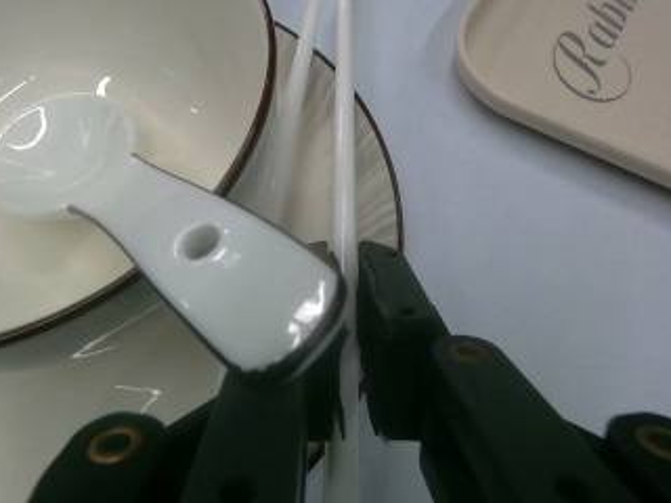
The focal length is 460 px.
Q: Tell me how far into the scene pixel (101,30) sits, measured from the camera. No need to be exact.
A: 0.12 m.
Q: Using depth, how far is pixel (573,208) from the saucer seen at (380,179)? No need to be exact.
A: 0.08 m.
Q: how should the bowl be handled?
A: Gently, keeping it level.
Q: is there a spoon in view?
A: Yes, there is.
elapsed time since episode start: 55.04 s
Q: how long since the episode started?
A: It has been 55.04 s since the episode started.
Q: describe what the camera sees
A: A black gripper is around a thin white stick next to a white spoon resting in a dark-rimmed cream bowl, with a matching plate underneath and a beige tray with lettering at the upper right.
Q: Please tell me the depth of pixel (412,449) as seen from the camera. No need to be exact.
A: 0.12 m.
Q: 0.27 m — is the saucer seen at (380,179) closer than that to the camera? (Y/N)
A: Y.
